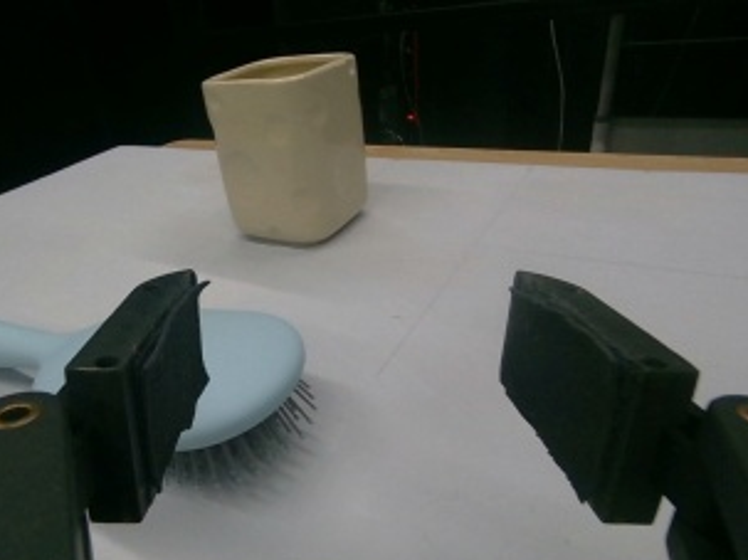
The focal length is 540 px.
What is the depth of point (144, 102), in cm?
134.5
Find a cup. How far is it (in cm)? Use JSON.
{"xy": [282, 109], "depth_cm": 30.0}
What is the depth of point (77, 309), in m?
0.33
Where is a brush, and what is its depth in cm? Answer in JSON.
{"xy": [255, 408], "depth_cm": 17.0}
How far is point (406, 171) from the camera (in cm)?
45.6
